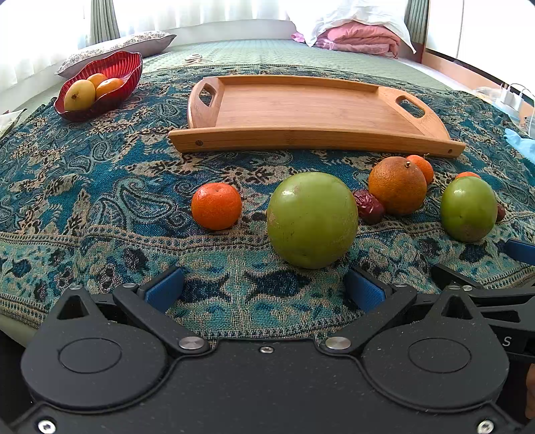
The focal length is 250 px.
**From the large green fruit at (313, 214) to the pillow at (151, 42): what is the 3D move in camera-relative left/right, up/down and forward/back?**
left: 63.6 centimetres, then up: 89.9 centimetres, then forward: 87.5 centimetres

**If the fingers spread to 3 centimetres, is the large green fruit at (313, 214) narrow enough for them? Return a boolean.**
false

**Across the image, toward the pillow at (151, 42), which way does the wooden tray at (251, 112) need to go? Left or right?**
left

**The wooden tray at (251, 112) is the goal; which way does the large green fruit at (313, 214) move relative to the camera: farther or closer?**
farther

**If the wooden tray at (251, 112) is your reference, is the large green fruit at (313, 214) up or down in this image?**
down

